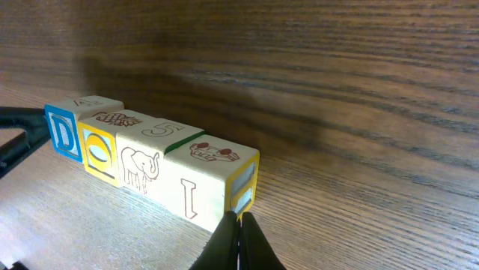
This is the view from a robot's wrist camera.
How far forward is the elephant block at 144,143, measured from the fingertips along where the gripper points? -> 2.4 cm
Up or down, in the image from the gripper's camera, to point the fingers at the elephant block at 144,143? -> up
distance gripper fingertips→the yellow block at 97,139? -> 8.1 cm
